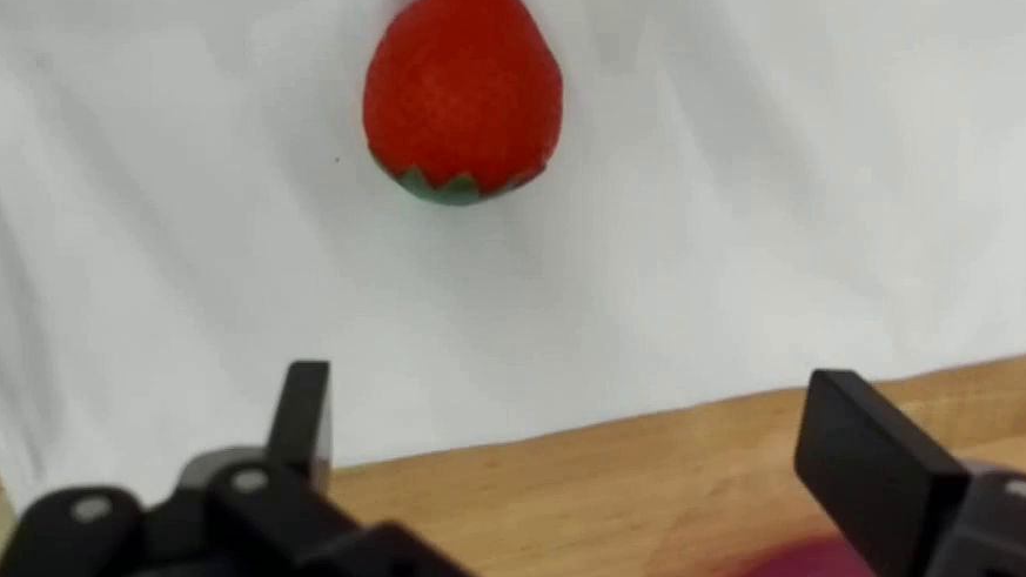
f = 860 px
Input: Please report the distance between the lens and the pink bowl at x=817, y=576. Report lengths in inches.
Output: 12 inches.
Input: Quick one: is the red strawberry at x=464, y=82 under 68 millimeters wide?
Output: Yes
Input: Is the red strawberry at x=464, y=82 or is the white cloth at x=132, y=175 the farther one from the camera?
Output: Looks like the white cloth.
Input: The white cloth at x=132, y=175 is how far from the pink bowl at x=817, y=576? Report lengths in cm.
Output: Roughly 26 centimeters.
